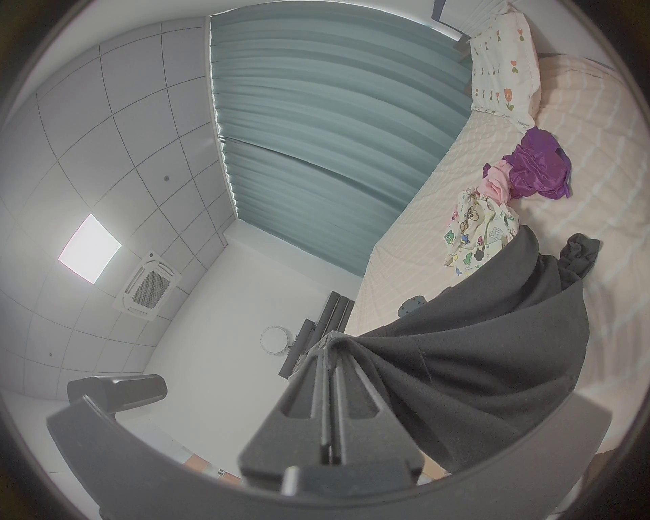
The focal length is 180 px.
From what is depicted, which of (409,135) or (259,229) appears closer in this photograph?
(409,135)

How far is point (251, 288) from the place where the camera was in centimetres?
316.0

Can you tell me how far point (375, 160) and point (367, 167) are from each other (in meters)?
0.124

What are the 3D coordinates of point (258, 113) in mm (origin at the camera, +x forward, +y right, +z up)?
(1507, -728, 1612)

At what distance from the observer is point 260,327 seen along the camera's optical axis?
2.917 metres

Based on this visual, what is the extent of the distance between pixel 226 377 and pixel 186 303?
1.585 meters

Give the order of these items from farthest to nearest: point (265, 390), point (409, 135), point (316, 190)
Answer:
point (265, 390)
point (316, 190)
point (409, 135)

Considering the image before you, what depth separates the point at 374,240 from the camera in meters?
2.407

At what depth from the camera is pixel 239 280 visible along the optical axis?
3.185m

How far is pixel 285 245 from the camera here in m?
3.323

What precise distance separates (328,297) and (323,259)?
731 millimetres

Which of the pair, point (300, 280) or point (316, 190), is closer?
point (316, 190)

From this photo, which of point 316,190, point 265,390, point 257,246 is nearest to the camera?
point 316,190

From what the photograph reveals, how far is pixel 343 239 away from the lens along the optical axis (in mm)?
2677

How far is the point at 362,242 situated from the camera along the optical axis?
8.331ft

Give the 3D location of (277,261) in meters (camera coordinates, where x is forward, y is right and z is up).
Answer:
(3.180, -0.873, -0.015)

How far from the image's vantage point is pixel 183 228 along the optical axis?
2178mm

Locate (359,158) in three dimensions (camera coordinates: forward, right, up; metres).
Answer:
(1.585, 0.349, 1.010)

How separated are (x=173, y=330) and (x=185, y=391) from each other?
3.736 feet

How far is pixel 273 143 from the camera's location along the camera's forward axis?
69.82 inches

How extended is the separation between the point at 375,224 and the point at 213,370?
352.7cm

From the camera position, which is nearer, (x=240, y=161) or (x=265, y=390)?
(x=240, y=161)

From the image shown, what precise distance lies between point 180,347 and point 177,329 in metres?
0.354
